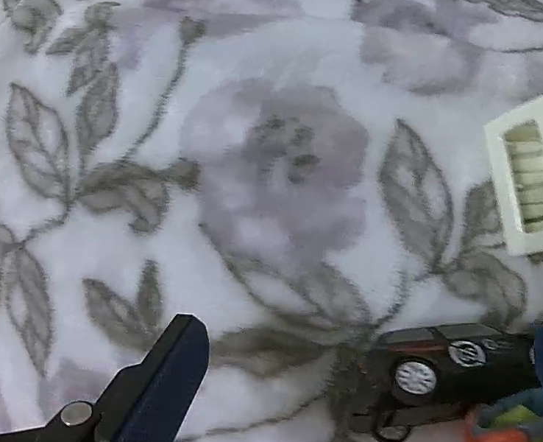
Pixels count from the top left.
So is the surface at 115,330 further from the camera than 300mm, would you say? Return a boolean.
False
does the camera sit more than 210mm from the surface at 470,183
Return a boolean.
False
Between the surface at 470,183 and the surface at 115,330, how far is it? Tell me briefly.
Around 137mm.
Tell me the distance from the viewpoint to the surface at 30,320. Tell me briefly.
Around 148mm.
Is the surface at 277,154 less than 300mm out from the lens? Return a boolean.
True
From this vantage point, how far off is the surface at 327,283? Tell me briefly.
About 148mm.
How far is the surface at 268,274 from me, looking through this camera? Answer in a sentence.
It's 149mm away.
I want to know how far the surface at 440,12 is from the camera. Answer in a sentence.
The surface at 440,12 sits about 167mm away.
